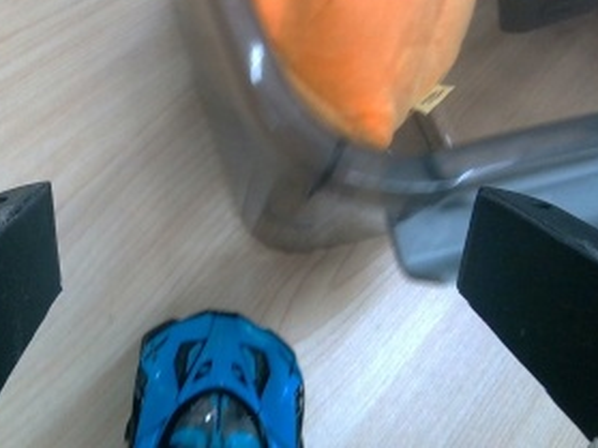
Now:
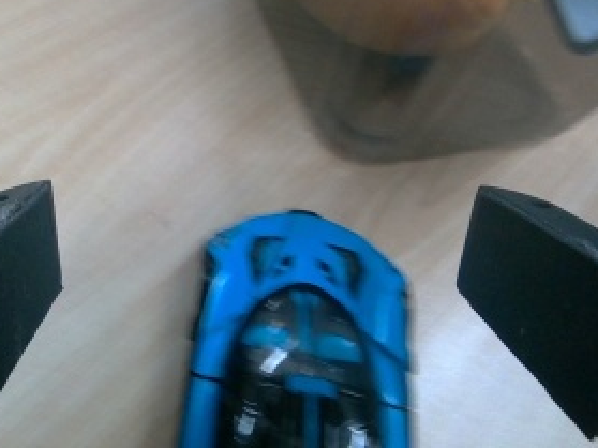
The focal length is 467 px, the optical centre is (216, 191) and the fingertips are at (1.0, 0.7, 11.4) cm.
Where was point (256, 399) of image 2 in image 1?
out of view
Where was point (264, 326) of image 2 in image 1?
[186, 429]
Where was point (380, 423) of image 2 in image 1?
out of view
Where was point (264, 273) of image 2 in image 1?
[187, 376]
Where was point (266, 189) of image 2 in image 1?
[197, 278]
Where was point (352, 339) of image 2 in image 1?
[256, 436]
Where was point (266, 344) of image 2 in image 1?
[187, 444]
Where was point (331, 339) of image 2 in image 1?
[239, 438]
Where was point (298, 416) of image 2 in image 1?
out of view
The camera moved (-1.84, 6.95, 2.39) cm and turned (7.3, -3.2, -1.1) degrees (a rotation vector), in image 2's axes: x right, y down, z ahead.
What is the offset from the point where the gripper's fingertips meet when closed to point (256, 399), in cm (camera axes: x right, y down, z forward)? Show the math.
In image 1: out of view, so can't triangulate
Depth ≈ 12.4 cm
Right of the camera = (x - centre x) · depth / focal length = (256 - 216) · 12.4 / 467 = 1.1 cm
Down from the camera = (y - centre y) · depth / focal length = (399 - 191) · 12.4 / 467 = 5.5 cm
Offset = (right, down, depth) - fingertips = (1.1, 5.5, 12.4) - (1.0, 0.7, 11.4) = (0.1, 4.8, 1.0) cm
If I closed now, would that point be between the fingertips? no
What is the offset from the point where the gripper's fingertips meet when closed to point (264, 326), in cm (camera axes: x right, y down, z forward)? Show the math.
In image 1: (186, 429)
Lens distortion: small
With the camera's turn undone = (186, 429) rotated by (-7.3, 3.2, 1.1) degrees = (205, 508)
Shift in y = 508 - 326 = 182 px
Pixels from centre = 508 - 191 = 317 px
Depth = (focal length · move down - pixels from centre · move ahead) / shift = (467 · 6.95 - 317 · 2.39) / 182 = (3245.65 - 757.63) / 182 = 2488.02 / 182 = 13.7 cm
Right of the camera = (x - centre x) · depth / focal length = (264 - 216) · 13.7 / 467 = 1.4 cm
Down from the camera = (y - centre y) · depth / focal length = (326 - 191) · 13.7 / 467 = 4.0 cm
Offset = (right, down, depth) - fingertips = (1.4, 4.0, 13.7) - (1.0, 0.7, 11.4) = (0.4, 3.3, 2.3) cm
If I closed now, would that point be between the fingertips? no
